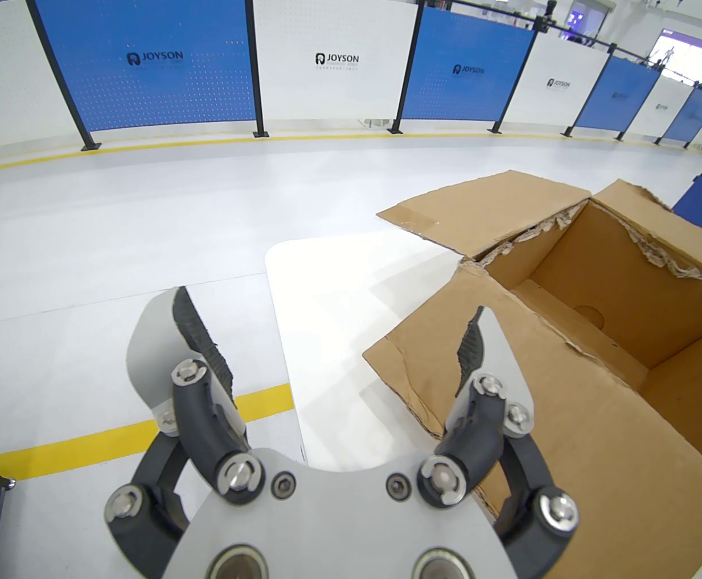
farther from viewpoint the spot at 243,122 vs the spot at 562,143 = the spot at 562,143
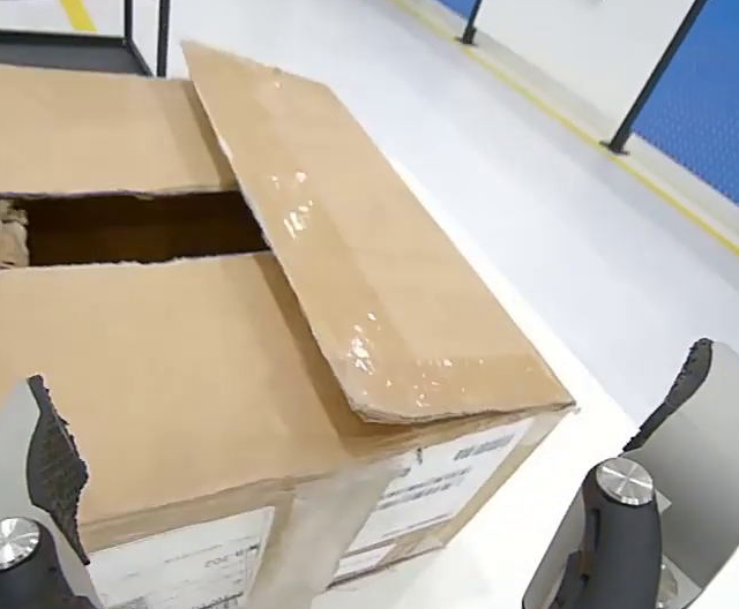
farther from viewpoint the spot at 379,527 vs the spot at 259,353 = the spot at 379,527
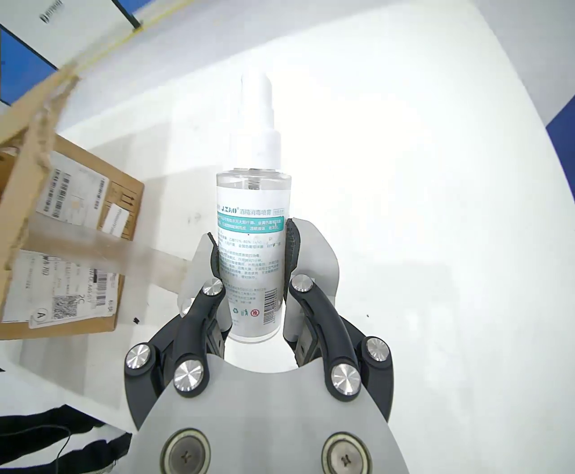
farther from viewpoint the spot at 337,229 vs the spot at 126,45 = the spot at 126,45
